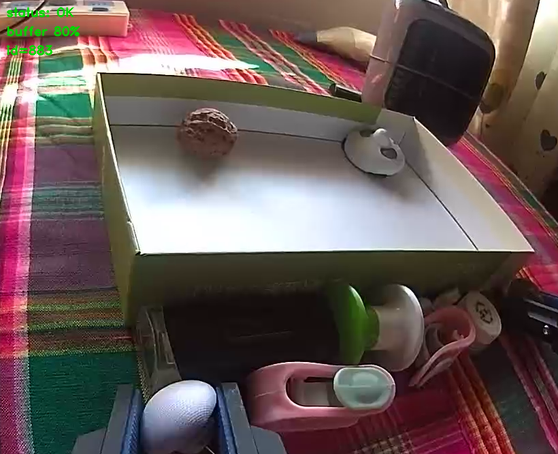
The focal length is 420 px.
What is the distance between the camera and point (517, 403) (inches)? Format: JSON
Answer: {"value_in": 7.2}
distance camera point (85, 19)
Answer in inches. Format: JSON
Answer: {"value_in": 13.6}
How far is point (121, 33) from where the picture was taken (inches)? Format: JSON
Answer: {"value_in": 14.7}
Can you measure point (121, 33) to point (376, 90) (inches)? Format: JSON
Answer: {"value_in": 9.9}
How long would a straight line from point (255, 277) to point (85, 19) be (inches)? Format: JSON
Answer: {"value_in": 13.8}
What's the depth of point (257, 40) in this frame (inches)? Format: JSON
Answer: {"value_in": 19.5}
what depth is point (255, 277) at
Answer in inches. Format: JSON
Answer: {"value_in": 5.5}
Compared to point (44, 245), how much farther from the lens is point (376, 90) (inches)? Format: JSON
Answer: {"value_in": 8.5}
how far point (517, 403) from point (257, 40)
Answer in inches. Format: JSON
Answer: {"value_in": 18.5}
